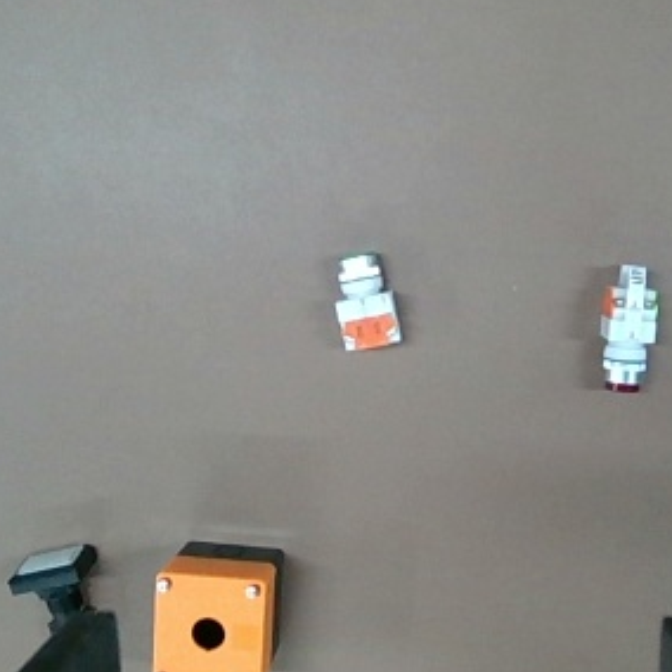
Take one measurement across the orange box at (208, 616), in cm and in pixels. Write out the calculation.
Physical size ≈ 7.9 cm
Edge pixels: (154, 612), (276, 622)
Apparent size = √((276 - 154)² + (622 - 612)²) = 122 px
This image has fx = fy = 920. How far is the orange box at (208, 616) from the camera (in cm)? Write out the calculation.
Depth = focal length · physical size / apparent size = 920 · 7.9 / 122 = 59.6 cm
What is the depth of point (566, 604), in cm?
65.0
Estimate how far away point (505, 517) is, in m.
0.645
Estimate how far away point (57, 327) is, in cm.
63.6
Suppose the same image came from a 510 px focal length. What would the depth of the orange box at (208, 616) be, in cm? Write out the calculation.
Depth = focal length · physical size / apparent size = 510 · 7.9 / 122 = 33.0 cm
